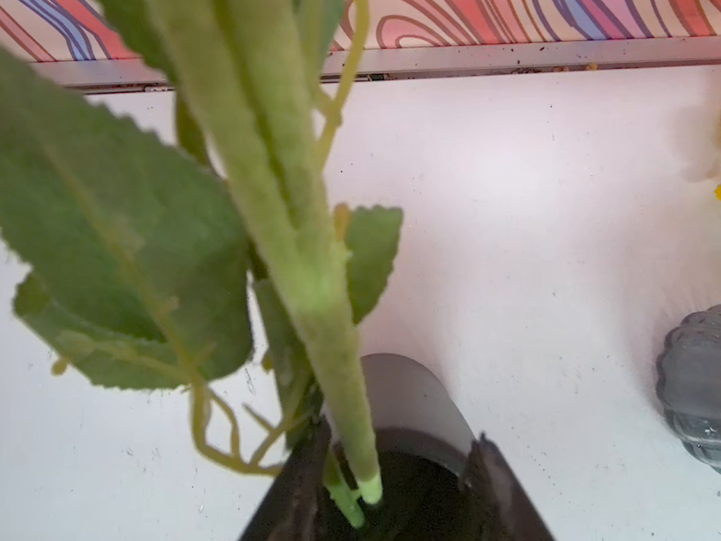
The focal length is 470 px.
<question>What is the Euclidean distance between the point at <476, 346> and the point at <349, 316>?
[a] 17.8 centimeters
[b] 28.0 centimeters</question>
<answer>[b] 28.0 centimeters</answer>
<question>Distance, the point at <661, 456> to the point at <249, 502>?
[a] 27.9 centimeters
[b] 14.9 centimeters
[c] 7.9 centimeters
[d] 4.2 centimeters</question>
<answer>[a] 27.9 centimeters</answer>
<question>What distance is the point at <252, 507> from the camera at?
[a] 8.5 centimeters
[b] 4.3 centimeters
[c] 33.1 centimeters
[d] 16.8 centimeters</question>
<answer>[c] 33.1 centimeters</answer>
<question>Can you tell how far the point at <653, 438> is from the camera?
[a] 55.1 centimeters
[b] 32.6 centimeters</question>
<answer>[b] 32.6 centimeters</answer>
